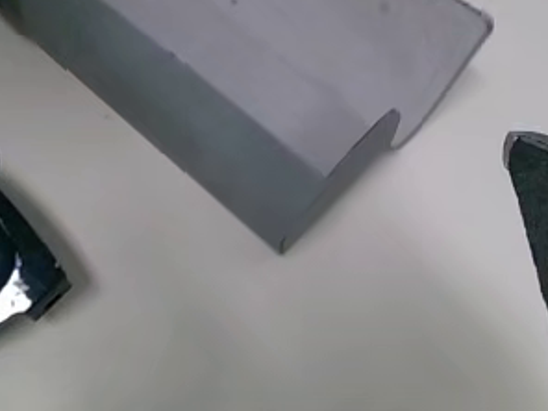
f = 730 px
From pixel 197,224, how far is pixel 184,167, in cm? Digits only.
2
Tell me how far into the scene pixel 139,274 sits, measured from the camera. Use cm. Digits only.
21
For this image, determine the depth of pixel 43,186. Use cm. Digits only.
22
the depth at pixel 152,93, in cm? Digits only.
23
